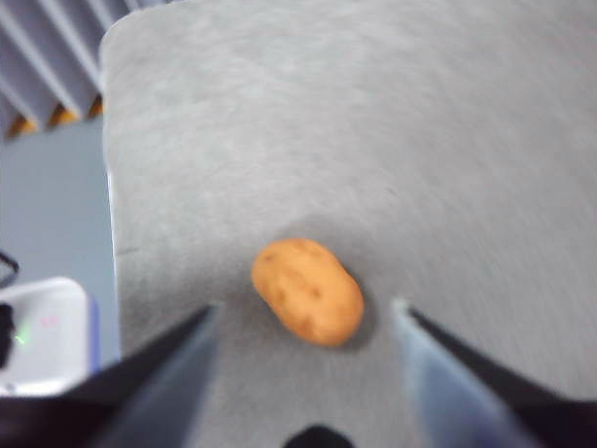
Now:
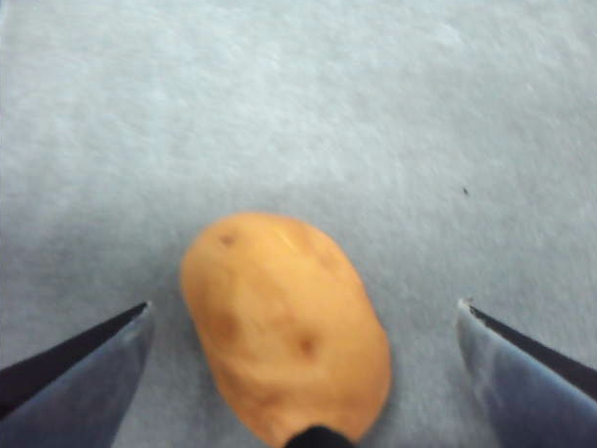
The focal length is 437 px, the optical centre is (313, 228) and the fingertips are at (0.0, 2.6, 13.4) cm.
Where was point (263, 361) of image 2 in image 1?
[299, 307]
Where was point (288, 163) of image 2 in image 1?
[287, 208]
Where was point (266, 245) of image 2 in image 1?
[285, 254]
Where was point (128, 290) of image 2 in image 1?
[228, 299]
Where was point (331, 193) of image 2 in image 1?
[315, 217]
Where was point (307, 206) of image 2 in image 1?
[304, 228]
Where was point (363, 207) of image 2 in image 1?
[335, 219]
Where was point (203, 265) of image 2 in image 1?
[260, 273]
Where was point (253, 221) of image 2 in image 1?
[276, 245]
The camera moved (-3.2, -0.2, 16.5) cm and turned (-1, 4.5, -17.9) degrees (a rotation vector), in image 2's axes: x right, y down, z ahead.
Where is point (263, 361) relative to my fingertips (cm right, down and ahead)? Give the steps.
In image 1: (299, 307)
Lens distortion: small
Corrected for the turn = (299, 307) rotated by (1, -4.5, 17.9) degrees = (243, 286)
Disparity in y = 286 - 361 = -75 px
Pixels from centre = 286 - 228 = 58 px
Depth = (focal length × move down - pixels from centre × move ahead) / disparity = (437 × (-0.2) - 58 × 16.5) / (-75) = (-87.4 - 957) / (-75) = -1044.4 / (-75) = 13.9 cm
Right of the camera = (x - centre x) × depth / focal length = (263 - 313) × 13.9 / 437 = -1.6 cm
Down from the camera = (y - centre y) × depth / focal length = (361 - 228) × 13.9 / 437 = 4.2 cm
From the fingertips = (right, down, depth) - fingertips = (-1.6, 4.2, 13.9) - (0.0, 2.6, 13.4) = (-1.6, 1.6, 0.5) cm
Between the fingers? maybe
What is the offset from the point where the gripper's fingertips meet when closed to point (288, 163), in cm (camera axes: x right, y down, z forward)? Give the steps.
In image 1: (287, 208)
Lens distortion: small
Corrected for the turn = (287, 208) rotated by (1, -4.5, 17.9) degrees = (262, 188)
Disparity in x = 262 - 288 = -26 px
Pixels from centre = 262 - 313 = -51 px
Depth = (focal length × move right - pixels from centre × move ahead) / disparity = (437 × (-3.2) - (-51) × 16.5) / (-26) = (-1398.4 - (-841.5)) / (-26) = -556.9 / (-26) = 21.4 cm
Right of the camera = (x - centre x) × depth / focal length = (288 - 313) × 21.4 / 437 = -1.2 cm
Down from the camera = (y - centre y) × depth / focal length = (163 - 228) × 21.4 / 437 = -3.2 cm
From the fingertips = (right, down, depth) - fingertips = (-1.2, -3.2, 21.4) - (0.0, 2.6, 13.4) = (-1.2, -5.8, 8.0) cm
Between the fingers? no
